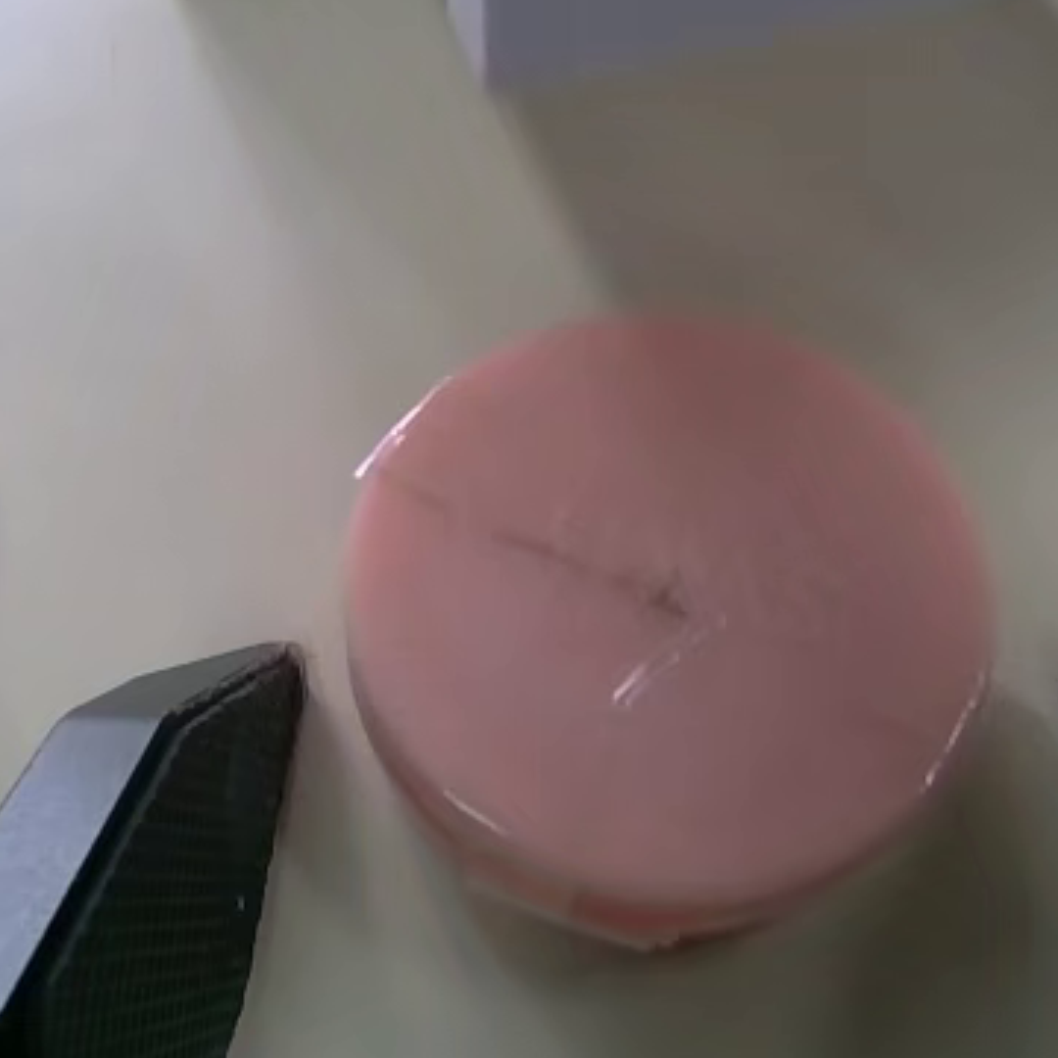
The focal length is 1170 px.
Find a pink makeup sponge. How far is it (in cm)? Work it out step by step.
Location: (665, 630)
Edges: (403, 791), (924, 444)
Apparent size = √((924 − 403)² + (791 − 444)²) = 626 px
True size ≈ 4.7 cm
Depth = focal length × true size ÷ apparent size = 1170 × 4.7 ÷ 626 = 8.8 cm
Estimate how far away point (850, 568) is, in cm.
8.7
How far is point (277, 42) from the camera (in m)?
0.140
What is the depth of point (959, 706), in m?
0.083
